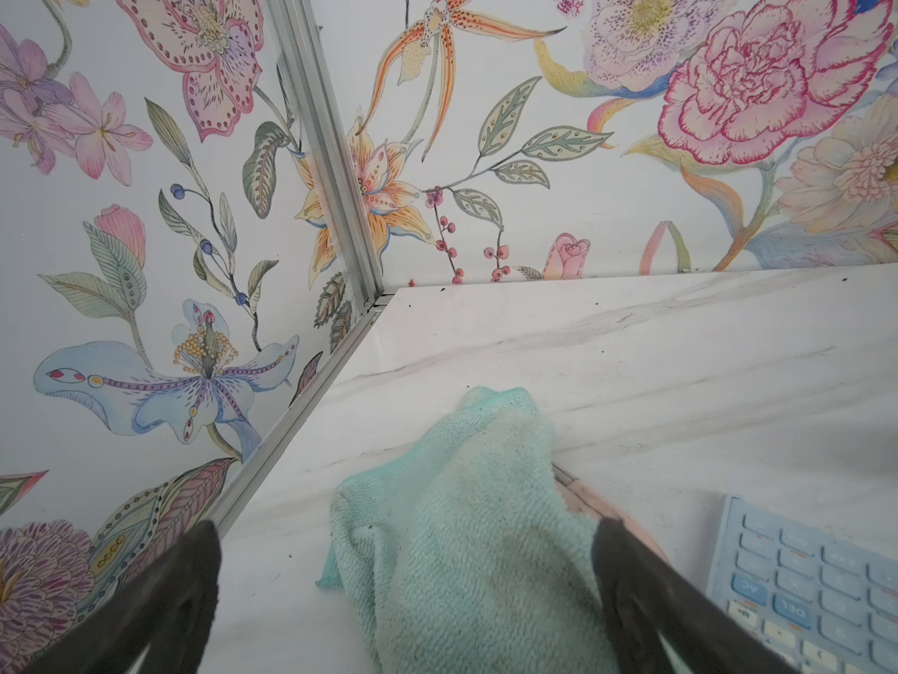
> Ignoring the half of the frame that the pale blue calculator at x=837, y=588 is missing from, which half remains to look at, left or right?
right
> Of the two upright gridlines in a rule-of-thirds overlay, which one, left or right, is more distant from the pale blue calculator at x=837, y=588?
left
